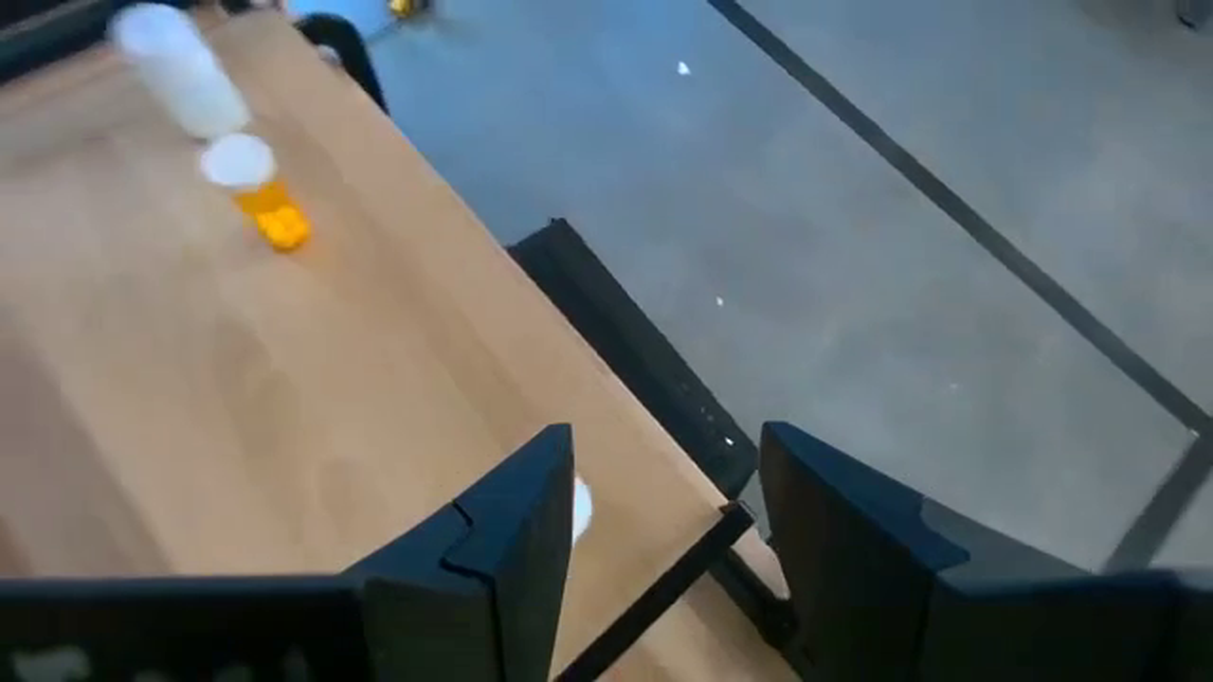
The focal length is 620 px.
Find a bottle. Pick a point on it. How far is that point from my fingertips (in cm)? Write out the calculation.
Where the fingertips would meet: pixel (678, 446), depth ≈ 10.9 cm
Bottle: pixel (154, 29), depth ≈ 28.0 cm
Ahead = object depth − fingertip depth = 28.0 − 10.9 = 17.1 cm
Right of the fingertips ≈ -22.5 cm
Down from the fingertips ≈ -16.3 cm
Straight-line distance = √(ahead² + right² + down²) = √(17.1² + (-22.5)² + (-16.3)²) = 32.6 cm
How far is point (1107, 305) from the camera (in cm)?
166.4
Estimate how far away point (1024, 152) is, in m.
1.808
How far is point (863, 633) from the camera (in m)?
0.072
